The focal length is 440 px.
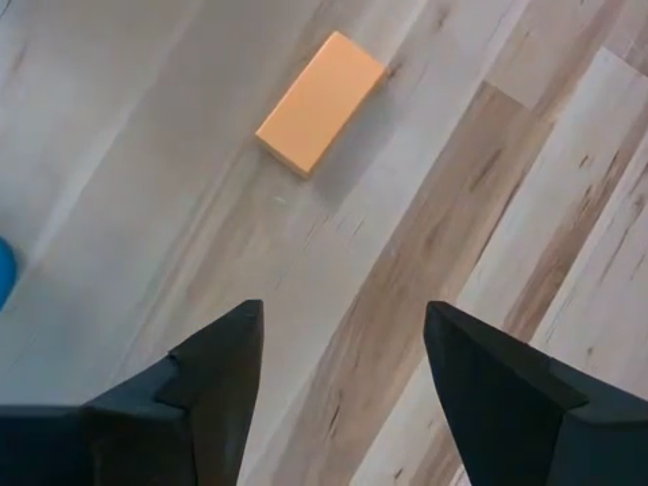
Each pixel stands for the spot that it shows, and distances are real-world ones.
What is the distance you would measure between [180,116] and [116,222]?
5.6 cm

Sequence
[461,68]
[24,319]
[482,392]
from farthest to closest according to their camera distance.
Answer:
[461,68] > [24,319] > [482,392]

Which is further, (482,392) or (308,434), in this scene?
(308,434)

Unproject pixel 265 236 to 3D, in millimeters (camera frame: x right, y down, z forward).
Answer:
(-27, -3, 203)

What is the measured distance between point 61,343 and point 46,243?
1.79 inches

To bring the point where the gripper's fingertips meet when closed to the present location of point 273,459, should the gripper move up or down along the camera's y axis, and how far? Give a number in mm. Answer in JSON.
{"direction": "down", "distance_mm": 81}

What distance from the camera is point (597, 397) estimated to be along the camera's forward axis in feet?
0.209

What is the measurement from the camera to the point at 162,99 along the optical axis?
0.653 ft

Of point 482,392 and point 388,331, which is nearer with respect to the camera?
point 482,392

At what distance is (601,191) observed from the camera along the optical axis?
0.730ft

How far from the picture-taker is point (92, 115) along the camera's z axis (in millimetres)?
195

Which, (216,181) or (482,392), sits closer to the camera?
(482,392)

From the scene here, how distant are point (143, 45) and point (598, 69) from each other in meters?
0.223

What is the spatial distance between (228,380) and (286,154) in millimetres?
134

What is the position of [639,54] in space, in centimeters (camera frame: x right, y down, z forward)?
(16.1, -9.6, 22.6)

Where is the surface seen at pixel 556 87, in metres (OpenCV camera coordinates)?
(0.116, -0.078, 0.221)

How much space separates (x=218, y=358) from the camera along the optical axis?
0.073 meters

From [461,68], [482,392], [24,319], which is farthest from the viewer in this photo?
[461,68]

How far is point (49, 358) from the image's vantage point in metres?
0.190

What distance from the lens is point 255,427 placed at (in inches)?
7.89

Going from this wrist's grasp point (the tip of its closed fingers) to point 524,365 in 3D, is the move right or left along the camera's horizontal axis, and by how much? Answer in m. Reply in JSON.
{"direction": "right", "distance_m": 0.027}

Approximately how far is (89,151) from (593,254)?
24.7 cm

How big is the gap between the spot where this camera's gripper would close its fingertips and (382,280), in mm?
101

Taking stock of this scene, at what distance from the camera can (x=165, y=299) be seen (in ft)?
0.646

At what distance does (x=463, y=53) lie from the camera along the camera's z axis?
21.6cm

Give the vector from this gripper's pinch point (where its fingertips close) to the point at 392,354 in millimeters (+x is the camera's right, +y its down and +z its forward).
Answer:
(25, 33, 99)

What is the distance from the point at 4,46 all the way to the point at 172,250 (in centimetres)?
11.8
